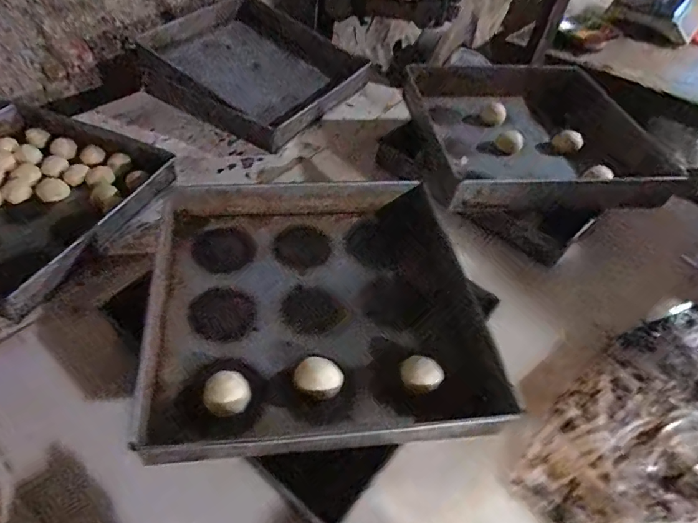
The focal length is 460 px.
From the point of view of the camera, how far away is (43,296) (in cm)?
64.1

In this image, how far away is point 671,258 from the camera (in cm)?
84.5

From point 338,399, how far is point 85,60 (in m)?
1.161

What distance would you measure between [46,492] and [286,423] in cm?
28.5

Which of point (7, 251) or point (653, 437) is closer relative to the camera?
point (653, 437)

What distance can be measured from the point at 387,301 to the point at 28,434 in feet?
1.599

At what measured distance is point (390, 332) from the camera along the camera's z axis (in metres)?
0.628

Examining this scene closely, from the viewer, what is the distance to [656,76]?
67.79 inches

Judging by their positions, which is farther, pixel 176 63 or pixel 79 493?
pixel 176 63

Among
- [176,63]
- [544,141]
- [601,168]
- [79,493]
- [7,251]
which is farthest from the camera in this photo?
[176,63]

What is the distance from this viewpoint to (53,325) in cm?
63.3

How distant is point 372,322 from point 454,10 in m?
0.922

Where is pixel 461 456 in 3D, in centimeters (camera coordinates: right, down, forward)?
(13.7, 24.2, 58.4)

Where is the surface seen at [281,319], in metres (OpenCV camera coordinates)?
(-0.094, 0.079, 0.623)

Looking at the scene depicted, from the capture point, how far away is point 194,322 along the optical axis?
0.584 metres

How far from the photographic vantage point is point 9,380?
1.878 feet

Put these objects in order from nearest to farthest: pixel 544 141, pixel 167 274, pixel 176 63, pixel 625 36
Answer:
pixel 167 274 < pixel 544 141 < pixel 176 63 < pixel 625 36

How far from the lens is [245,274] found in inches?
25.97

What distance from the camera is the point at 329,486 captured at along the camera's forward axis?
518mm

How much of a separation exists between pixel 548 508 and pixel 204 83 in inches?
46.91

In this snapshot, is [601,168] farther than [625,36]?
No

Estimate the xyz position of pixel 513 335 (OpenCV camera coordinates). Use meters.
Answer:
(0.246, 0.112, 0.723)

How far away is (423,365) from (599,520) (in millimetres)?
258
